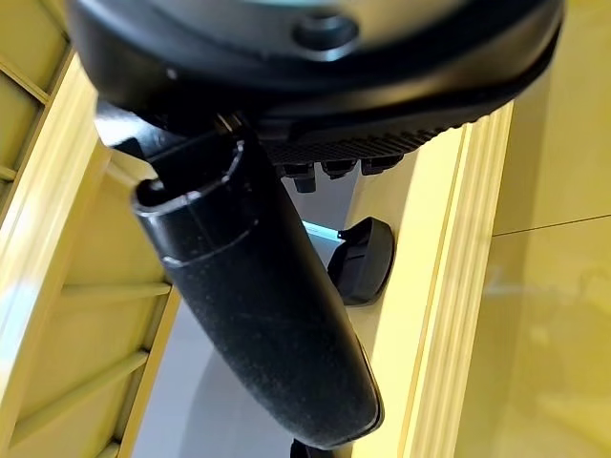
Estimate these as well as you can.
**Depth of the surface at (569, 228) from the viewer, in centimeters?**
61.2

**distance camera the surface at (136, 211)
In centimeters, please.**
6.5

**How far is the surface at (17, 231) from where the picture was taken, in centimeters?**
26.6

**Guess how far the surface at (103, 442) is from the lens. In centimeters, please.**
55.9

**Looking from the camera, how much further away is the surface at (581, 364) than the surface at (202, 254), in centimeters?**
45.1

